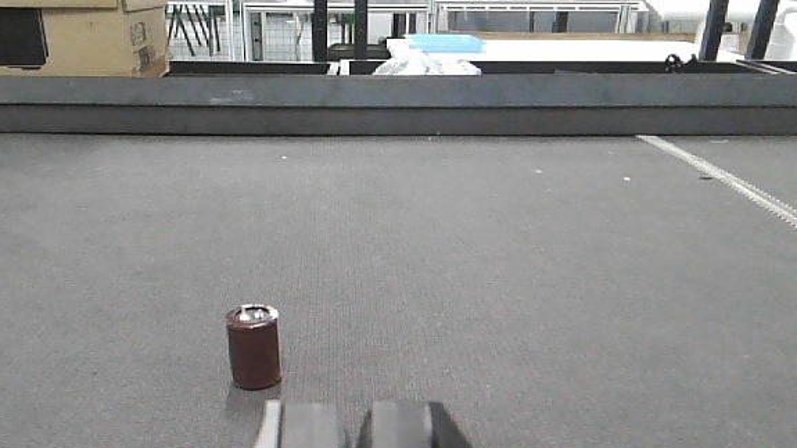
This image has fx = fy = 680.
[request] Quick one: is the capacitor under 4 centimeters wide?
[a] Yes
[b] No
[reply] [a]
[request] Determine the length of the capacitor.
[a] 10.0 centimeters
[b] 1.2 centimeters
[c] 5.0 centimeters
[d] 2.4 centimeters
[reply] [c]
[request] The capacitor is how far from the camera?
[a] 146.7 centimeters
[b] 60.2 centimeters
[c] 94.0 centimeters
[d] 38.6 centimeters
[reply] [d]
